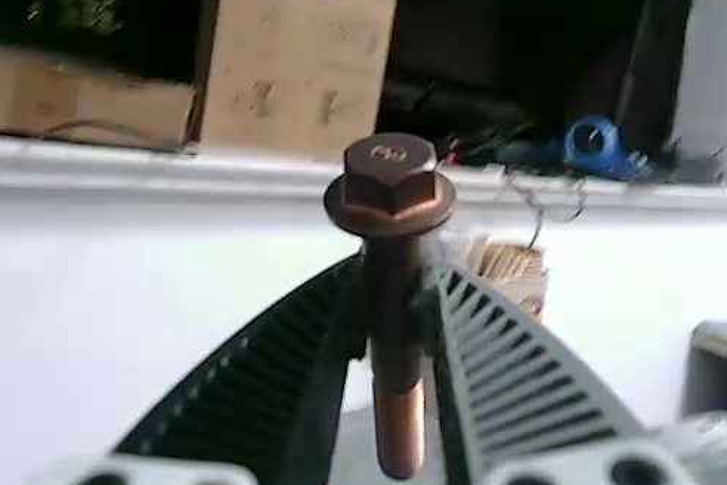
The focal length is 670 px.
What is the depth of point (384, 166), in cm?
11.4
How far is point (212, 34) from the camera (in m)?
0.582
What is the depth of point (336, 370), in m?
0.112
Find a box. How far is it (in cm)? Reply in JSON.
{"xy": [296, 31], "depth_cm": 62.7}
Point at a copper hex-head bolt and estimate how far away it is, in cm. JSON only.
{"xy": [390, 197], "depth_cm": 11.1}
